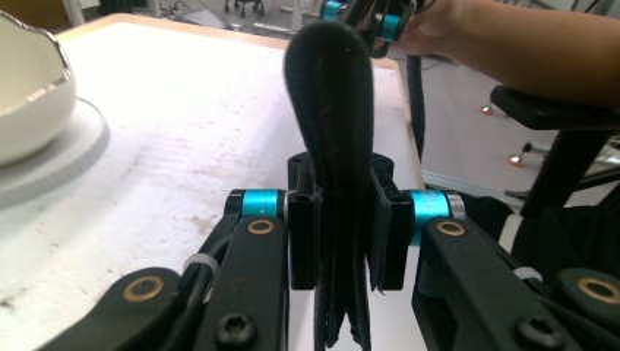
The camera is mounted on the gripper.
Please report the distance between the lens and point (437,136). Use cm.
Maybe 194.3cm.
Work out how far point (486,157) is from the camera's viewpoint. Use cm.
182.6cm, roughly.
How far back from the lens is point (375,237) (cm)?
Somewhere near 8.5cm.
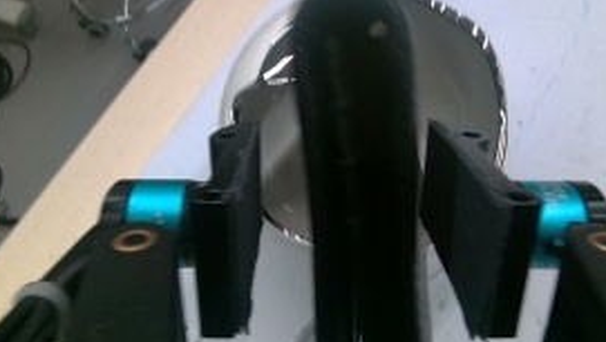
Please report the distance between the lens and point (173,70). Use cm.
Maybe 37.9cm.
Work out how far point (68,99) is from the camera's viewpoint. Use cm.
120.8cm, roughly.
How far back from the lens is point (16,168) (cm)?
Somewhere near 117.9cm.
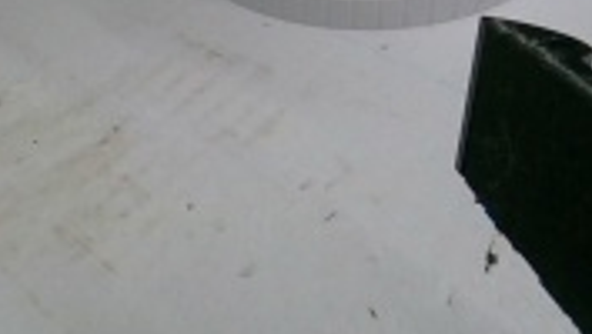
Please report the distance between the lens and point (185,242). Use cm.
Maybe 22.5cm.
Work out how far point (413,148) is from the camera's viewpoint. Use cm.
25.2cm, roughly.
How far back from the lens is point (436,148) (cm)?
Somewhere near 25.2cm.
